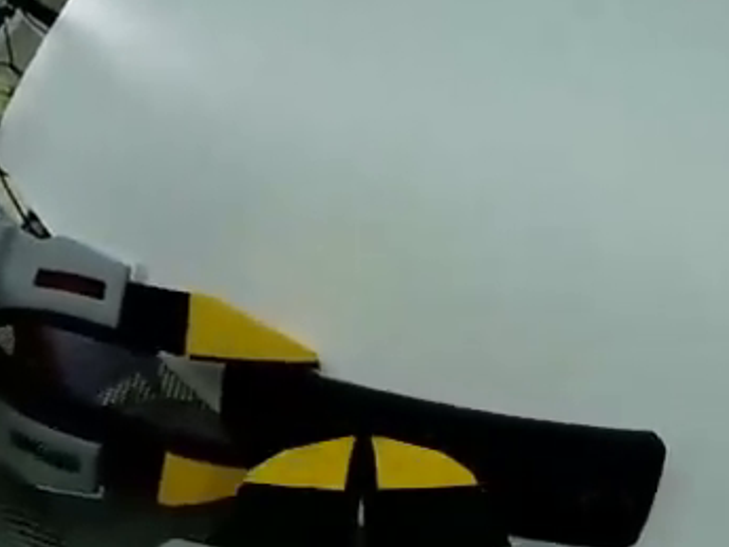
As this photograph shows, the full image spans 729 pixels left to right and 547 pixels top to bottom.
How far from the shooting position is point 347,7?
0.211 metres

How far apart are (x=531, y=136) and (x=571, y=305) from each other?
0.064 meters

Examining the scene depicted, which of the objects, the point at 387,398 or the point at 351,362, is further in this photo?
the point at 351,362

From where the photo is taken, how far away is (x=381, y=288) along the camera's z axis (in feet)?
0.552

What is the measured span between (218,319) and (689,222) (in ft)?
0.534

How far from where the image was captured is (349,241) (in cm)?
17.9

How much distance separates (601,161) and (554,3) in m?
0.081

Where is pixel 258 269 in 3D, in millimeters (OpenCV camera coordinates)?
(-47, -1, 197)

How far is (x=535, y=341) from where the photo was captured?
13.9cm

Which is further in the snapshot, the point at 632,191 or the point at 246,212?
the point at 246,212

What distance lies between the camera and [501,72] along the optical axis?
16.3 centimetres

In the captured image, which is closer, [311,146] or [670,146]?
[670,146]

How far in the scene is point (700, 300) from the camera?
11.5cm

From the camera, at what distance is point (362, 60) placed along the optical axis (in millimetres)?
197

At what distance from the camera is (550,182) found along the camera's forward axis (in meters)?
0.146

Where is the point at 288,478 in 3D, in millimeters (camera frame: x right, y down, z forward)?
(-16, 43, 86)

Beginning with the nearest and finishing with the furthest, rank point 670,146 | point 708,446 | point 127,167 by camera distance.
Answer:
point 708,446
point 670,146
point 127,167

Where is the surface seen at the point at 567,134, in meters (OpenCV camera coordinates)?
(0.075, -0.050, 0.146)

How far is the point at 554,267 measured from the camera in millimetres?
141

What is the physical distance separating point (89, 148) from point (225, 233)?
8.22 inches

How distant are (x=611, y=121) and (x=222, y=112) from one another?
202mm

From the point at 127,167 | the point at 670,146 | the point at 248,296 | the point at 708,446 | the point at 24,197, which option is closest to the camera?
the point at 708,446

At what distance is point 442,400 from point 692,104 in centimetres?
14.3
